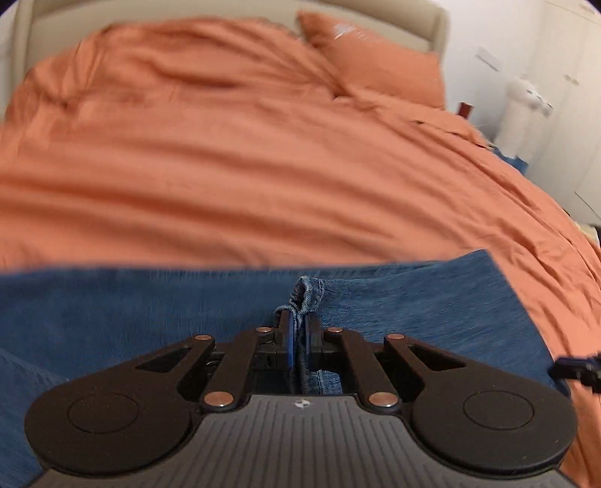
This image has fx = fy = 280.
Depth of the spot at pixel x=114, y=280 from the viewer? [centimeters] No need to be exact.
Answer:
18 centimeters.
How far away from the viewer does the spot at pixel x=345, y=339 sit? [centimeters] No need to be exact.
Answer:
10 centimeters.
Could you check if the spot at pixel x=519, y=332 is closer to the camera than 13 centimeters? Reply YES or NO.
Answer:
NO.
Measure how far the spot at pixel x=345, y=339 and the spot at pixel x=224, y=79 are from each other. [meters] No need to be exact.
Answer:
0.67 meters.
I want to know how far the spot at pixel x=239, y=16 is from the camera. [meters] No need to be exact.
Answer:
0.72 meters.
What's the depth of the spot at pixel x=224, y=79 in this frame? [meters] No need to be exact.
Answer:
0.56 meters.
